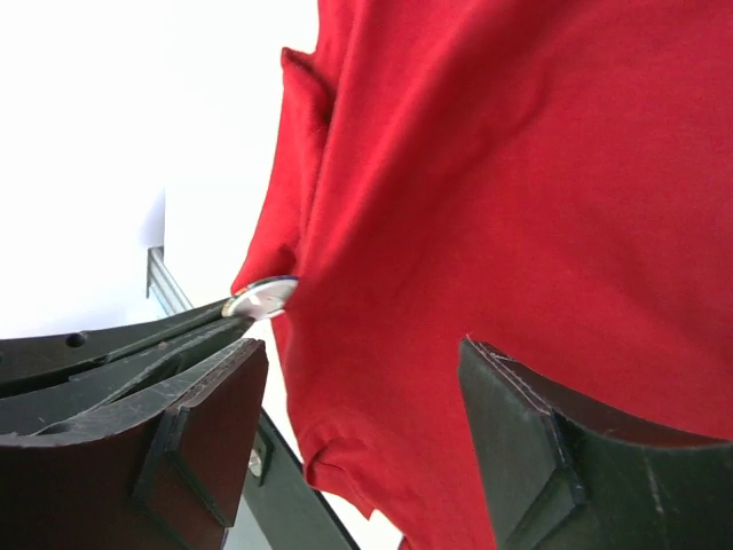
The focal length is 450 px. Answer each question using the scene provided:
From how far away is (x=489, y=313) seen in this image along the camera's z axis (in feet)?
0.76

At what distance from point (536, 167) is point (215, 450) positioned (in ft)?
0.57

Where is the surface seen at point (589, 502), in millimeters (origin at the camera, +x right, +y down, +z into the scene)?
(33, 34, 66)

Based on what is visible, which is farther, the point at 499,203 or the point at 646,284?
the point at 499,203

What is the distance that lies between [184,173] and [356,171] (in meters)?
0.39

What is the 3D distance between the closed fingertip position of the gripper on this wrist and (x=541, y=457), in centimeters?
7.6

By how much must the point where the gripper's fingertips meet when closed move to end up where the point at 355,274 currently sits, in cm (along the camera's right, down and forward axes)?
(-0.2, -1.8, 10.8)

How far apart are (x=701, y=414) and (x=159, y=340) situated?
0.23 metres

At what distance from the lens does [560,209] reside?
196 millimetres

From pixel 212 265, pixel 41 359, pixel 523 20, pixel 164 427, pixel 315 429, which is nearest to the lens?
pixel 164 427

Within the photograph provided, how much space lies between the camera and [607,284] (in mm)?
184

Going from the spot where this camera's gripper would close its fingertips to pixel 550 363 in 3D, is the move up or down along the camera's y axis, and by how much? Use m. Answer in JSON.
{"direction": "down", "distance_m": 0.023}

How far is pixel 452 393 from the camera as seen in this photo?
0.26m

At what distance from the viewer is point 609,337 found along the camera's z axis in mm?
186

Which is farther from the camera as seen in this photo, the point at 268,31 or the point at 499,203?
the point at 268,31

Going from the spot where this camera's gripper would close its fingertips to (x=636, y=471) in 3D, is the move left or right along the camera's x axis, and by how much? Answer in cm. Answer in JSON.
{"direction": "right", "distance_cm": 3.6}

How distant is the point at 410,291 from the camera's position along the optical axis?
264mm

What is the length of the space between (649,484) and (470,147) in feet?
0.61

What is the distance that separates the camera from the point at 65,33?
0.49m

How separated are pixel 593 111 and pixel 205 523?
0.634 ft

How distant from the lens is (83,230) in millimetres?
607

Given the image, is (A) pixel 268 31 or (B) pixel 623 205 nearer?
(B) pixel 623 205

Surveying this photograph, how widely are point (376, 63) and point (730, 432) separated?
0.691 feet

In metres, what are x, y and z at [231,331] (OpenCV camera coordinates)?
(-0.068, 0.030, 0.231)

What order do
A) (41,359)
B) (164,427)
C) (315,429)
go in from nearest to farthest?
(164,427) < (41,359) < (315,429)

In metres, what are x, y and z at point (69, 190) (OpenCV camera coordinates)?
(-0.378, -0.106, 0.571)

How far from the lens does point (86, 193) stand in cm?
58.5
